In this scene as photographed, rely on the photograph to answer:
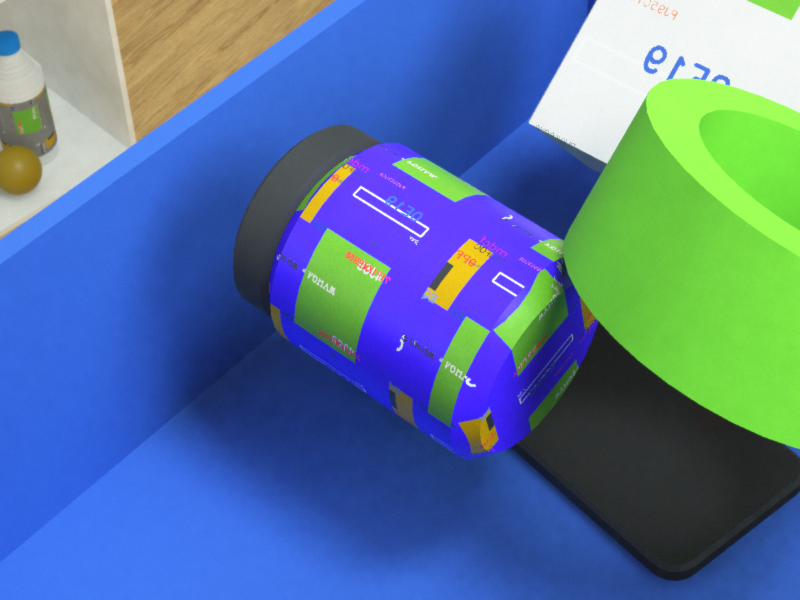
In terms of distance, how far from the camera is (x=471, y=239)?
1.581 feet

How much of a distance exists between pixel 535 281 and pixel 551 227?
0.197 m

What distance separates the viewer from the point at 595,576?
555mm

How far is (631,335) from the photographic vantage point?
1.451ft

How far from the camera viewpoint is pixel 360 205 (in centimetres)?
49.2

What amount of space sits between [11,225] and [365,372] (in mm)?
1521

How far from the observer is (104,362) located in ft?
1.829

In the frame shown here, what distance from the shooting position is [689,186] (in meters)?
0.427

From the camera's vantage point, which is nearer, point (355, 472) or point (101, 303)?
point (101, 303)

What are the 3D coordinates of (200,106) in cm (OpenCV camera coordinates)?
(-6.3, -6.1, 54.1)

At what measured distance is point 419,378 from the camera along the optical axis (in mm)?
479

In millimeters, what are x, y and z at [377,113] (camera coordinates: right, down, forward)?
(-8, -67, 617)

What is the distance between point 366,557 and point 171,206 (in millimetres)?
131

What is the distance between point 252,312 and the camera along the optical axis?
2.015 ft

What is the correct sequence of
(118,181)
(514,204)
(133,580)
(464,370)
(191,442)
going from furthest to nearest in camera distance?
(514,204) > (191,442) > (133,580) > (118,181) > (464,370)

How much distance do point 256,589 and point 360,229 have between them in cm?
13.7
